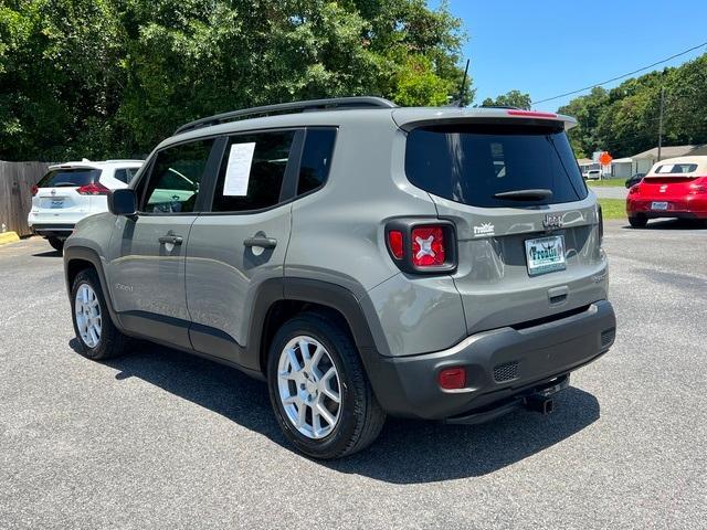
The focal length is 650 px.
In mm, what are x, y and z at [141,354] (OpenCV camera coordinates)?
(-1818, 774, 5566)

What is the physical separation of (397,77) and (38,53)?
11237mm

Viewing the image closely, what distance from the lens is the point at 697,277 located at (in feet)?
28.4

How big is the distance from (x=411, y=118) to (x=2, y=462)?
9.33 feet

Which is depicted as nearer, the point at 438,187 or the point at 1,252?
the point at 438,187

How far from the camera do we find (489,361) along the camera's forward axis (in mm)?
2979

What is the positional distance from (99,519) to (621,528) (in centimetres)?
228

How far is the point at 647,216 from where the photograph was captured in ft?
48.3

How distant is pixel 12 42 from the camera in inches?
731

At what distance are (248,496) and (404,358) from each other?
1.01 metres

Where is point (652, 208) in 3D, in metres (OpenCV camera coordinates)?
(6.59, -1.25, 14.28)

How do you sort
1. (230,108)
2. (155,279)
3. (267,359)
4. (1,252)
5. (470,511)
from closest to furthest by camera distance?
(470,511)
(267,359)
(155,279)
(1,252)
(230,108)

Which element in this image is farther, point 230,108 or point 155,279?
point 230,108

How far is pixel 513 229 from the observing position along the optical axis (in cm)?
318

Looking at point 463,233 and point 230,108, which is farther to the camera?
point 230,108

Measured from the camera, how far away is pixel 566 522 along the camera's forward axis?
2789 mm

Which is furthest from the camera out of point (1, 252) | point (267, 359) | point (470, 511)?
point (1, 252)

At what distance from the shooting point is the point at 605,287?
148 inches

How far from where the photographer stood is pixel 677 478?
3150 millimetres

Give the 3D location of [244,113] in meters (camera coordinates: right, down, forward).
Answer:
(-0.70, -0.98, 4.17)

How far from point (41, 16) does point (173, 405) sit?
18249 millimetres

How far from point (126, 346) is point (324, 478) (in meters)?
2.76

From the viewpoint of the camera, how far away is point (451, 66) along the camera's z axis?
29.5 metres
